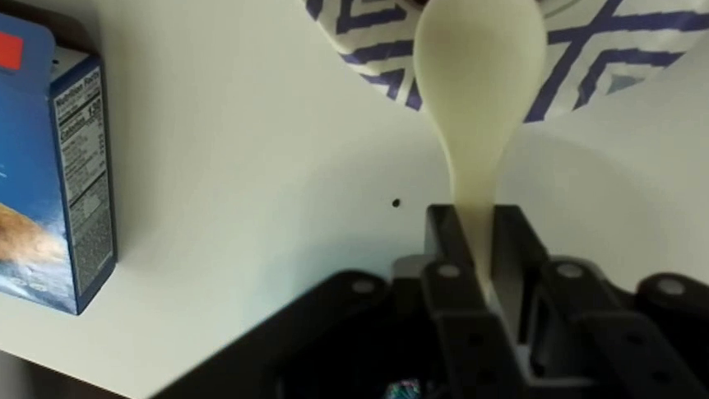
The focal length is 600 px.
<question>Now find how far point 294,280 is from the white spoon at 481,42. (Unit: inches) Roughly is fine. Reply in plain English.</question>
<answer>In the real scene, the white spoon at 481,42 and point 294,280 are separated by 8 inches, point to point.</answer>
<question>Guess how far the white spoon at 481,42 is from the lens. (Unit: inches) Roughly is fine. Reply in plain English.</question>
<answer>From the viewpoint of this photo, the white spoon at 481,42 is 6 inches away.</answer>
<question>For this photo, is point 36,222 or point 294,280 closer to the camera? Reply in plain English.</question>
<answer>In the comparison between point 36,222 and point 294,280, the closer to the camera is point 36,222.</answer>
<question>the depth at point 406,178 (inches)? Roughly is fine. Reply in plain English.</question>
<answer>The z-distance from the camera to point 406,178 is 11 inches.</answer>
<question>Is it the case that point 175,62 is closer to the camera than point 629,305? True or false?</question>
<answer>false</answer>
